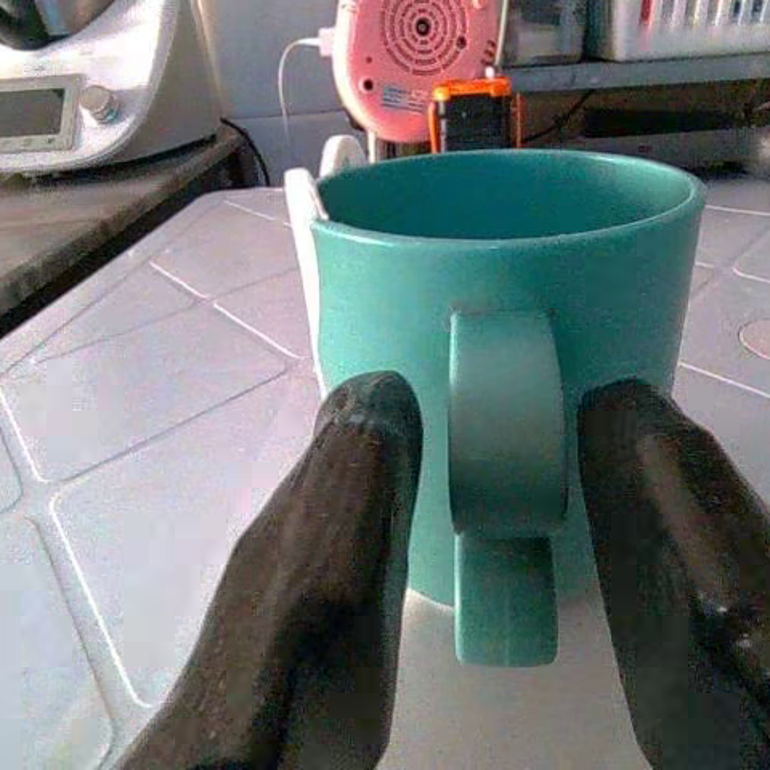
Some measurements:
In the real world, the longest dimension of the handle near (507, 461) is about 2.1 inches.
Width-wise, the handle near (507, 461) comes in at 0.6 inches.
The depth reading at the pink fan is 20.1 inches.
